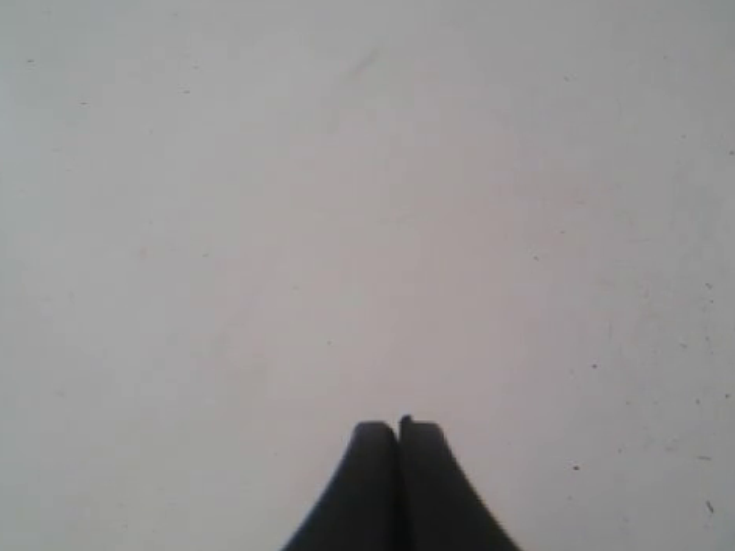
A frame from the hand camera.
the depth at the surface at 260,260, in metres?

0.317 metres

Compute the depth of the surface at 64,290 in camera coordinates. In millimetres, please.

312 millimetres

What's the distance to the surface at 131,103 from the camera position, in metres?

0.407 metres

